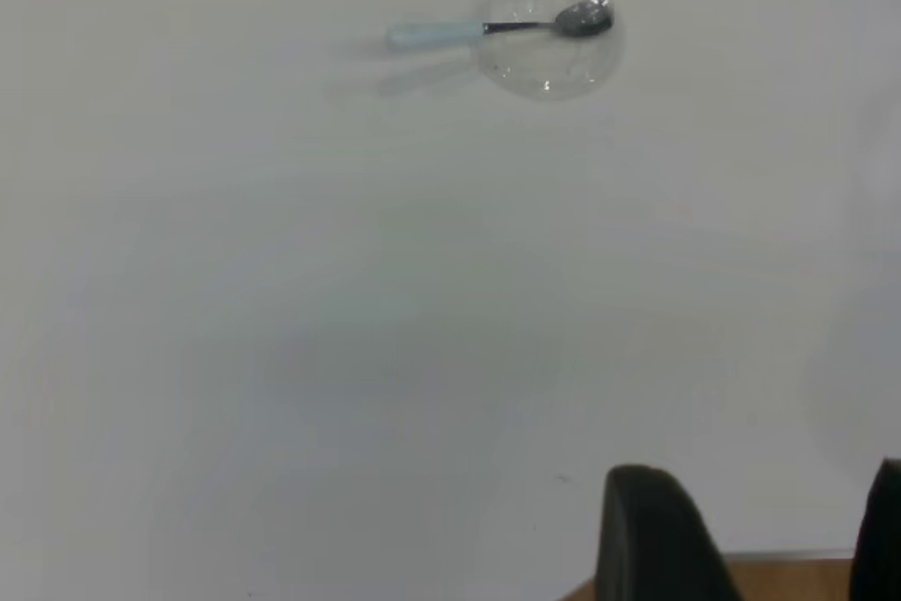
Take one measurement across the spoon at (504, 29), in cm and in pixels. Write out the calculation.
Physical span ≈ 13.3 cm
Edges: (389, 45), (613, 15)
Span in pixels = sqrt((613 - 389)^2 + (45 - 15)^2) = 226 px
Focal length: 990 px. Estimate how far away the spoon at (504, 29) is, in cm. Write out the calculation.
Distance from the camera = focal length * physical span / span in pixels = 990 * 13.3 / 226 = 58.3 cm
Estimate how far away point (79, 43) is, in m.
0.578
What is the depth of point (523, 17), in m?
0.590
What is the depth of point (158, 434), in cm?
48.0
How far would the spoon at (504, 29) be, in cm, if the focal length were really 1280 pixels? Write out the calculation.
Distance from the camera = focal length * physical span / span in pixels = 1280 * 13.3 / 226 = 75.3 cm
